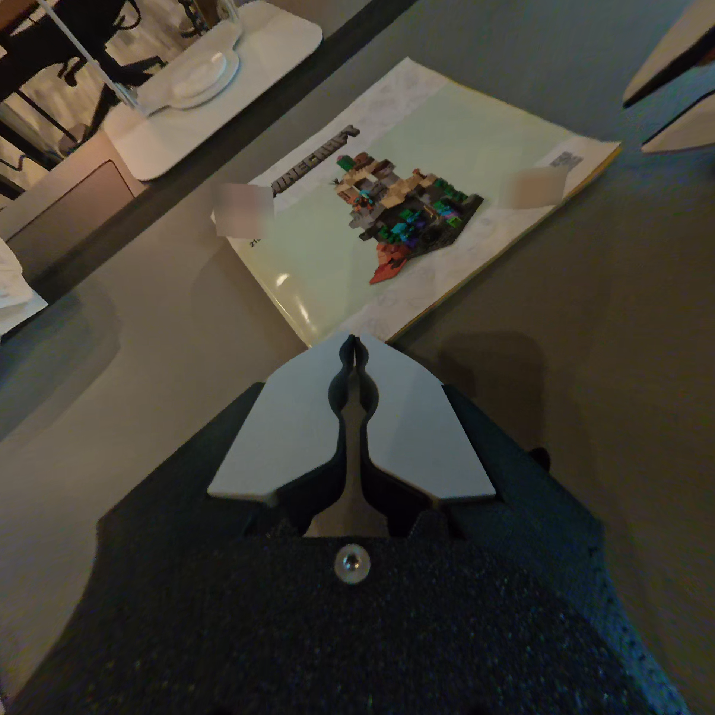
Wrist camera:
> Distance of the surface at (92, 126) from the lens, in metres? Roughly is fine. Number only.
1.68
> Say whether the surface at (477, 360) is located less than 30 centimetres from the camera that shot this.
Yes.
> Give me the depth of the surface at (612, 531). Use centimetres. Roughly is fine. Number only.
12
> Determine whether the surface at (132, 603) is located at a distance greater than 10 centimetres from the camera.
No.
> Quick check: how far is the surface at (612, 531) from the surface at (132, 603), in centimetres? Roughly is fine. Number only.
15
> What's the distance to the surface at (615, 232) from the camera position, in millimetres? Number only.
154
